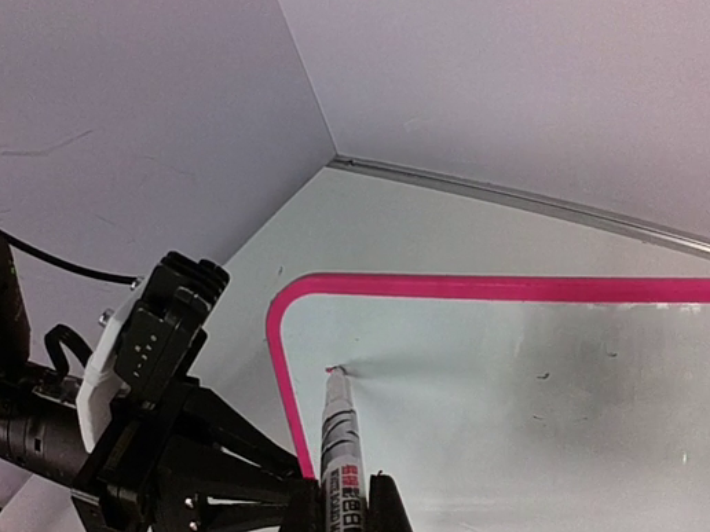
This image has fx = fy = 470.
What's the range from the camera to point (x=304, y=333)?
Point (x=304, y=333) sits about 162 mm away.
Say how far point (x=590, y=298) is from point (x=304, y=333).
The distance is about 93 mm.
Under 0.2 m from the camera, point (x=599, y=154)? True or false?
false
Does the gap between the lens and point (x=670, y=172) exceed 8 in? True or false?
true
